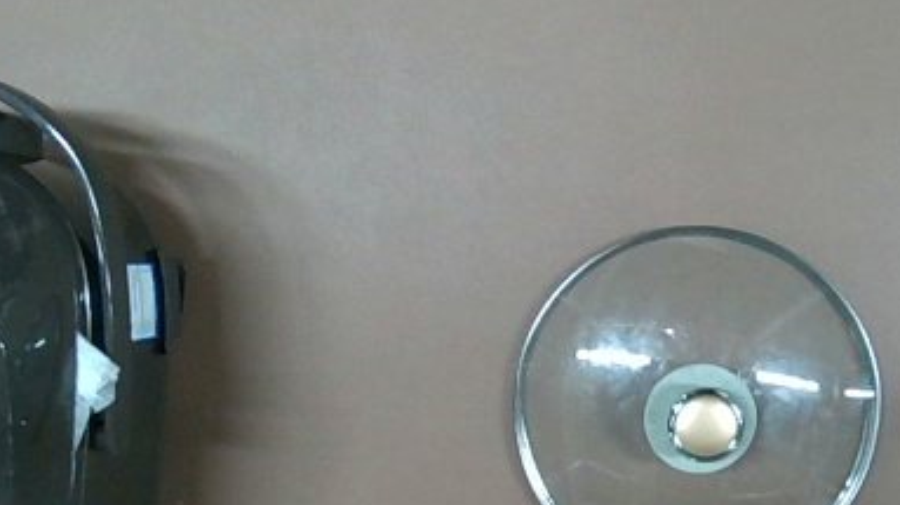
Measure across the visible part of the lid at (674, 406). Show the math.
Physical span ≈ 24.2 cm
Edge pixels: (515, 406), (880, 406)
Span in pixels = 880 − 515 = 365 px
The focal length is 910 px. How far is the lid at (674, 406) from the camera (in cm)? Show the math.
Depth = focal length × physical span ÷ span in pixels = 910 × 24.2 ÷ 365 = 60.3 cm
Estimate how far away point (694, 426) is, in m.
0.544
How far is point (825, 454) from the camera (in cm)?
60.9
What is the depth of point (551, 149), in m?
0.597
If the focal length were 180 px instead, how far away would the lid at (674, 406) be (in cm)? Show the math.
Depth = focal length × physical span ÷ span in pixels = 180 × 24.2 ÷ 365 = 11.9 cm
